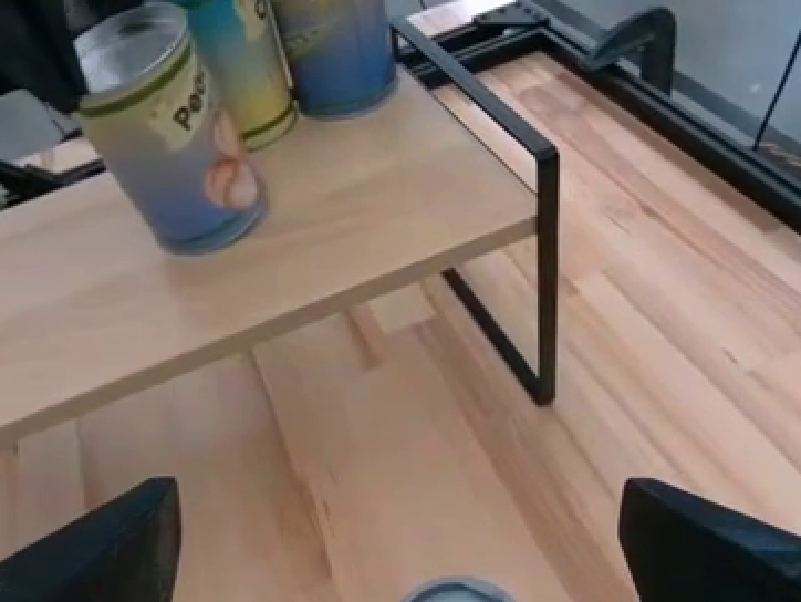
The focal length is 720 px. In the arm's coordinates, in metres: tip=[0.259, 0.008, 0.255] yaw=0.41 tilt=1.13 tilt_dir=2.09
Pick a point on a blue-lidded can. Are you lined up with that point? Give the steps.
Blue-lidded can: pixel (155, 120)
Going straight down, the gripper lands: below the image
Gap right in the image ~ -0.104 m
Gap up in the image ~ 0.244 m
Image right, in the arm's axes = (cos(yaw), sin(yaw)) = (cos(0.41), sin(0.41)) = (0.917, 0.399)
Image up, in the arm's axes = (-sin(yaw), cos(yaw)) = (-0.399, 0.917)
Move = gap right * image right + gap up * image up = -0.104 * (0.917, 0.399) + 0.244 * (-0.399, 0.917) = (-0.193, 0.182) m
New position = tip + move = (0.259, 0.008) + (-0.193, 0.182) = (0.066, 0.190) m
Length of the move = sqrt((-0.193)**2 + 0.182**2) = 0.265 m
Lined up (within 0.02 m)? 0.265 >= 0.02, so no
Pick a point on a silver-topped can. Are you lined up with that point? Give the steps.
Silver-topped can: pixel (244, 40)
Going straight down, the gripper lands: below the image
Gap right in the image ~ -0.076 m
Gap up in the image ~ 0.339 m
Image right, in the arm's axes = (cos(yaw), sin(yaw)) = (cos(0.41), sin(0.41)) = (0.917, 0.399)
Image up, in the arm's axes = (-sin(yaw), cos(yaw)) = (-0.399, 0.917)
Move = gap right * image right + gap up * image up = -0.076 * (0.917, 0.399) + 0.339 * (-0.399, 0.917) = (-0.205, 0.281) m
New position = tip + move = (0.259, 0.008) + (-0.205, 0.281) = (0.054, 0.289) m
Length of the move = sqrt((-0.205)**2 + 0.281**2) = 0.348 m
Lined up (within 0.02 m)? 0.348 >= 0.02, so no
